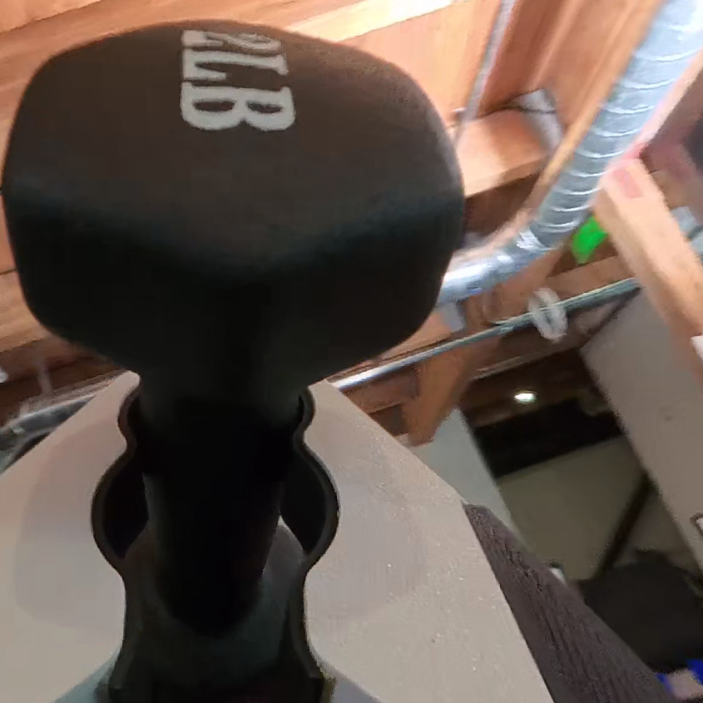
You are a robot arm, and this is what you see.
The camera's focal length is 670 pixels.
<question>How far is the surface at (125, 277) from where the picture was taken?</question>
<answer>Approximately 7.0 cm.</answer>
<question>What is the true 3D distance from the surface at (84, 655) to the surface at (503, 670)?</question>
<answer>That's roughly 4.5 cm.</answer>
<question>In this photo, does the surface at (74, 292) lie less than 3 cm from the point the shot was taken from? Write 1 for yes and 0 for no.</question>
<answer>0</answer>
